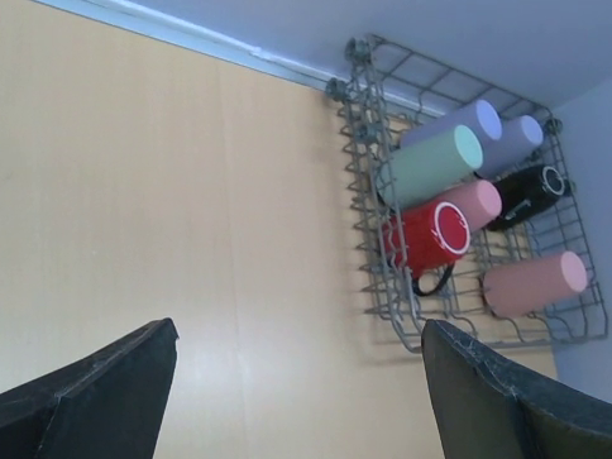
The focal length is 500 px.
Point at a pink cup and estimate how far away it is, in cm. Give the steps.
Pixel: (519, 287)
Opposite edges: (484, 296), (585, 274)
Apparent span = √((585 - 484)² + (296 - 274)²) = 103 px
Actual span ≈ 14.5 cm
Distance from the camera = focal length · actual span / apparent span = 500 · 14.5 / 103 = 70.4 cm
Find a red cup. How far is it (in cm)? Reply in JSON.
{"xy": [434, 226], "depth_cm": 61.1}
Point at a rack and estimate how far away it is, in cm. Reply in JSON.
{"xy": [397, 90], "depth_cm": 78.8}
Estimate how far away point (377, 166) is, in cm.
70.5
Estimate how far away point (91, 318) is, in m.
0.454
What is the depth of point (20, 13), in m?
0.490
